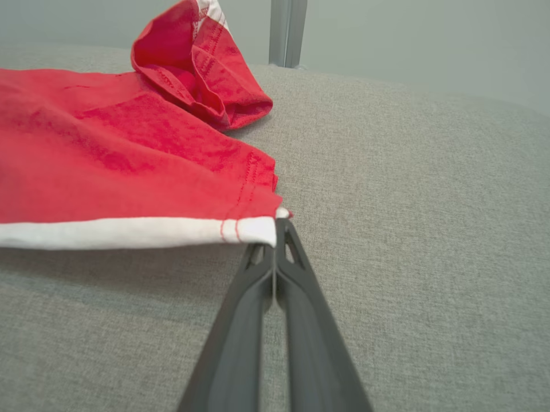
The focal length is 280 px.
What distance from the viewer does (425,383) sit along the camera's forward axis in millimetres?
137

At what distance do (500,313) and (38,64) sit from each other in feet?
1.558

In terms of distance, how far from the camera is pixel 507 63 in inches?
21.90

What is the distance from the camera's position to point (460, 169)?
0.232 m

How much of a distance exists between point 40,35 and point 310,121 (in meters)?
0.783

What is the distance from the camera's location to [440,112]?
0.295 meters

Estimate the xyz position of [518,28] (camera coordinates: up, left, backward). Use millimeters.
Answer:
(328, -450, -511)

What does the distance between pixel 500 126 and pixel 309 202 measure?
24.9 cm

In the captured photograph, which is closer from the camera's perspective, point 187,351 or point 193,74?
point 187,351

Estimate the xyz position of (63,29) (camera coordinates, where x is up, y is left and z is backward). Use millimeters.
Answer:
(414, 493, -615)

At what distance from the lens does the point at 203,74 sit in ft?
0.665

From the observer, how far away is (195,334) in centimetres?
13.7

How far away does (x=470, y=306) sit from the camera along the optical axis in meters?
0.160

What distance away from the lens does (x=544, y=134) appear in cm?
29.7

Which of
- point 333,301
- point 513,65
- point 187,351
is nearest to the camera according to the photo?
point 187,351

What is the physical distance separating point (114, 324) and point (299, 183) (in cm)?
13.9

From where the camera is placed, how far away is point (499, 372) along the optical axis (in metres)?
0.142

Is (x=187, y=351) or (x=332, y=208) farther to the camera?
(x=332, y=208)

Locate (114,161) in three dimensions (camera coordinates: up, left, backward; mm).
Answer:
(26, 94, -159)

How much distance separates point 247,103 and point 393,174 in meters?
0.126

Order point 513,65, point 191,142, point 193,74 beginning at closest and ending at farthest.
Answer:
point 191,142 → point 193,74 → point 513,65

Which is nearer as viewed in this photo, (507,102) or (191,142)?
(191,142)

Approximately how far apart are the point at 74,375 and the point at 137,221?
0.076m
